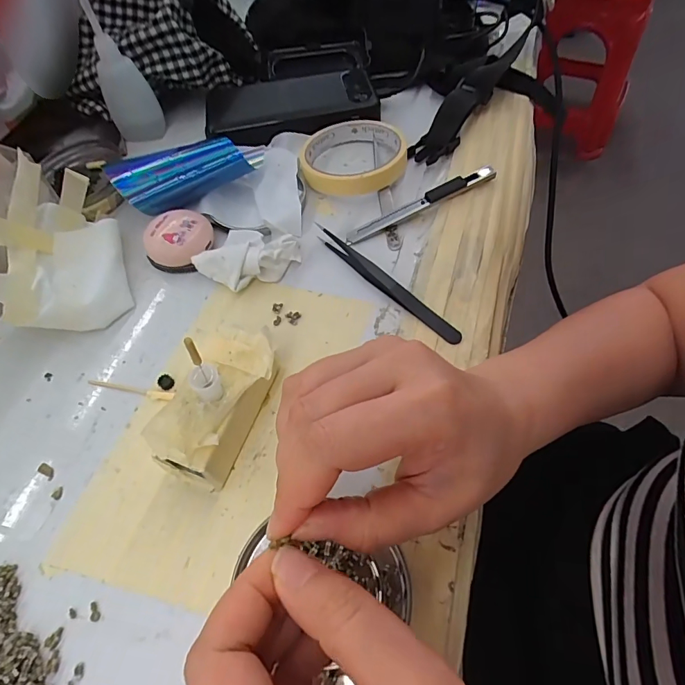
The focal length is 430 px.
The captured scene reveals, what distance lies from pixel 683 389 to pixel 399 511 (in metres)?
0.277

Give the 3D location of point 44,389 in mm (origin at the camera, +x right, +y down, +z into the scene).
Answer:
(-185, 30, 265)

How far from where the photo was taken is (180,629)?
0.635 feet

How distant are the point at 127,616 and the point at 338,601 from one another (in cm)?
13.2

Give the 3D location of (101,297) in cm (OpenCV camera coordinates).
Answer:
(-16.4, -3.1, 29.0)

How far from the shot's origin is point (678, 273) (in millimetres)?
306

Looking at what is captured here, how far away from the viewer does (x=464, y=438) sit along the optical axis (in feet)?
0.488

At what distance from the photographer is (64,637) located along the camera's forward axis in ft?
0.637

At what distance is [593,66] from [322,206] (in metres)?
2.048

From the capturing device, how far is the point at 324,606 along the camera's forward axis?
0.127 meters

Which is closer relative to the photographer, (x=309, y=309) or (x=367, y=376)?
(x=367, y=376)

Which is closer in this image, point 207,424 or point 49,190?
point 207,424

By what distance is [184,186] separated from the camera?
0.322 m

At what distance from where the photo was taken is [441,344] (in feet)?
0.878

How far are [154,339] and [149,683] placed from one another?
0.599 ft

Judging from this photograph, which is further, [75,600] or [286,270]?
[286,270]

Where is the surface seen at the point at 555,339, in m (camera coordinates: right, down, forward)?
(0.137, -0.002, 0.275)

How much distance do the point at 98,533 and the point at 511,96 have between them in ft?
1.556

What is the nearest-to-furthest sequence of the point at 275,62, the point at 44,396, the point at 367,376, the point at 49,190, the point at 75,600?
the point at 367,376, the point at 75,600, the point at 44,396, the point at 49,190, the point at 275,62

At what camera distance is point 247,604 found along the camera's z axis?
0.133 m

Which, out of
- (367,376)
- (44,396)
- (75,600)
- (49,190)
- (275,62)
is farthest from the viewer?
(275,62)

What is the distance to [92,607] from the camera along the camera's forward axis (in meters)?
0.200

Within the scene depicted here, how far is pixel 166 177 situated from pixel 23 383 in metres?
0.171
